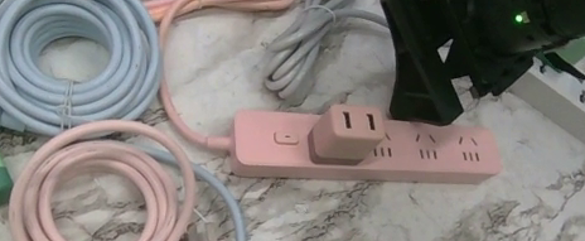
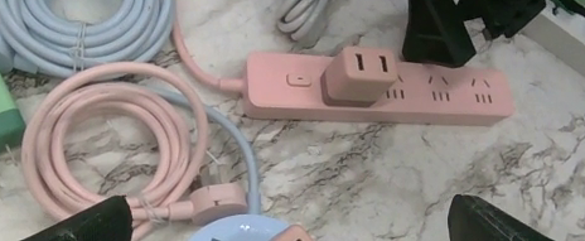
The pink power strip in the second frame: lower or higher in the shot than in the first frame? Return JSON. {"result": "higher"}
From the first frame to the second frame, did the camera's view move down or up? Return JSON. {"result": "down"}
